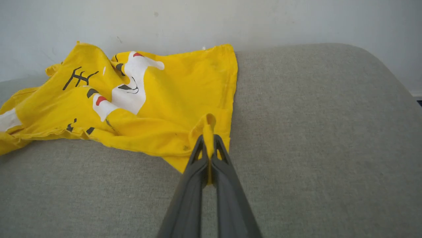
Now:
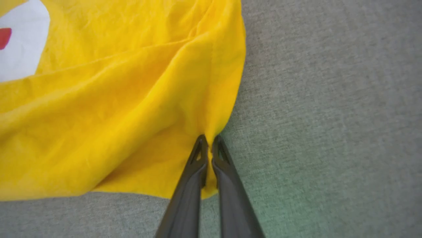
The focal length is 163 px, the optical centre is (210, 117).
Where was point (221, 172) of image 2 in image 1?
on the gripper
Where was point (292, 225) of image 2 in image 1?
out of view
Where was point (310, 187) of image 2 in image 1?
out of view
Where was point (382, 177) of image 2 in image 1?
out of view
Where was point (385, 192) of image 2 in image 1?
out of view
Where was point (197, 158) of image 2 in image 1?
on the gripper
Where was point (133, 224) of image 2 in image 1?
out of view
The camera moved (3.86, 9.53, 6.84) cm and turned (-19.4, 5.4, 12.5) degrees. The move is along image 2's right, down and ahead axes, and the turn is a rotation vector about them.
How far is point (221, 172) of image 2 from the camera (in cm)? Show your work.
Same point in image 1: it moves with the camera, so can't triangulate
Depth ≈ 7.0 cm
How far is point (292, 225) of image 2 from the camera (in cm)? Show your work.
Same point in image 1: out of view, so can't triangulate
Depth ≈ 9.3 cm
